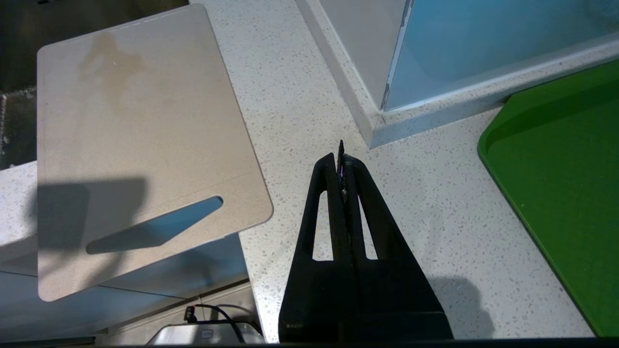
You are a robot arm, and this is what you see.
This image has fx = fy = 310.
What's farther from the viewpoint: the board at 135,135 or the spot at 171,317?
spot at 171,317
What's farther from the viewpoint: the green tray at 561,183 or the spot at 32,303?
spot at 32,303
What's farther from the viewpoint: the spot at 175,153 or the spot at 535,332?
spot at 175,153
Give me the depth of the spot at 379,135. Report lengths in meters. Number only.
0.354
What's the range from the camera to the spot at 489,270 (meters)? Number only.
0.306
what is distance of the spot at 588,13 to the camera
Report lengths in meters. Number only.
0.325
